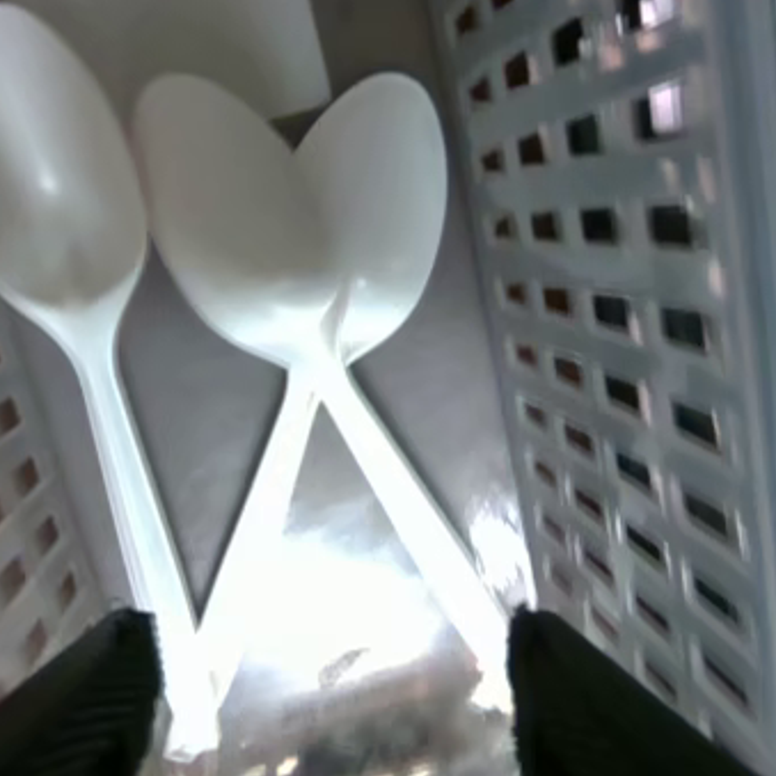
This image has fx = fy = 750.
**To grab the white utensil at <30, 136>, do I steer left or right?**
left

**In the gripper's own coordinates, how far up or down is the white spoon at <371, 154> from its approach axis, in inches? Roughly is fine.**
up by 2 in

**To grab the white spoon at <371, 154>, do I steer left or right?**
right

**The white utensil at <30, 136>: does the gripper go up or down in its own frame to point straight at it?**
up

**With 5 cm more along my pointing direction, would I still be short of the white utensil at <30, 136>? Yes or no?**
yes

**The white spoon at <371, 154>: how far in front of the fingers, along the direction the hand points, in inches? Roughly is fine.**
~4 in

